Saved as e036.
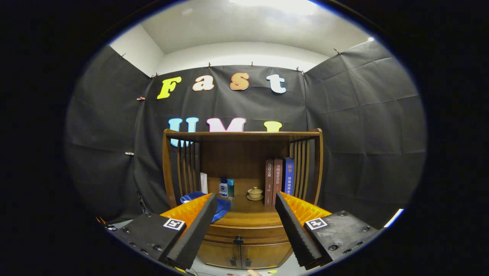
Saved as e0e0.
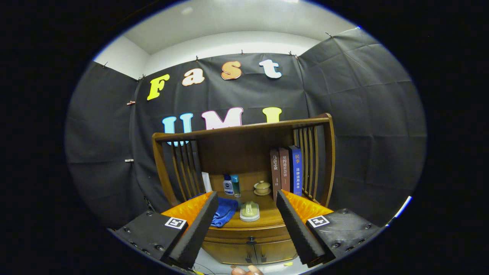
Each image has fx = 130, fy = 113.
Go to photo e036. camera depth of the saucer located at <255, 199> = 60.4 centimetres.
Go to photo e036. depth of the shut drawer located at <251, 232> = 34.1 centimetres.
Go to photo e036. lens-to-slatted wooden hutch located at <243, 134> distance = 39.2 centimetres.
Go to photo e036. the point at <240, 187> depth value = 70.7 centimetres.
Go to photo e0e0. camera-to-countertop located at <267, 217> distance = 38.6 centimetres.
